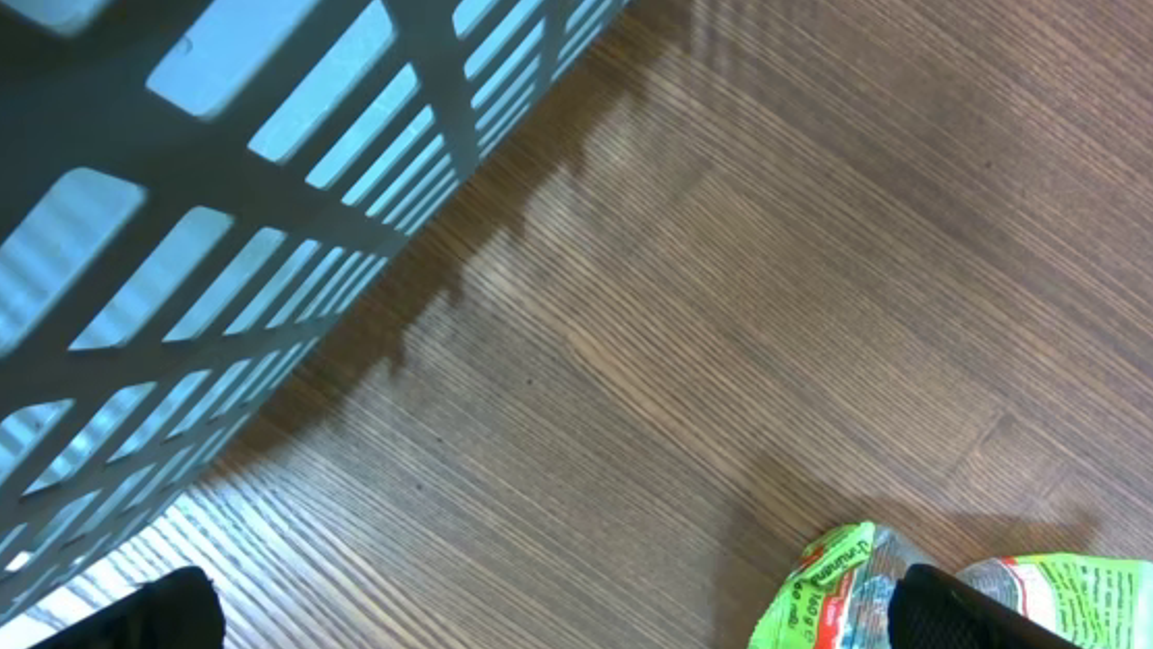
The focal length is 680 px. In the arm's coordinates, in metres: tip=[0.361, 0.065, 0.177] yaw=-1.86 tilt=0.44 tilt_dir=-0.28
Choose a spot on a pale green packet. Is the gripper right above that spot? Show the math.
Pale green packet: pixel (1122, 606)
Spot straight below the gripper: (558, 439)
Gap right in the image ≈ 0.226 m
Gap up in the image ≈ -0.062 m
Image right, in the arm's axes = (cos(yaw), sin(yaw)) = (cos(-1.86), sin(-1.86)) = (-0.285, -0.958)
Image up, in the arm's axes = (-sin(yaw), cos(yaw)) = (0.958, -0.285)
Move = gap right × image right + gap up × image up = 0.226 × (-0.285, -0.958) + (-0.062) × (0.958, -0.285) = (-0.124, -0.199) m
Goal = tip + move = (0.361, 0.065) + (-0.124, -0.199) = (0.237, -0.134) m
Distance to move = √((-0.124)² + (-0.199)²) = 0.234 m
Lined up (within 0.02 m)? 0.234 ≥ 0.02, so no
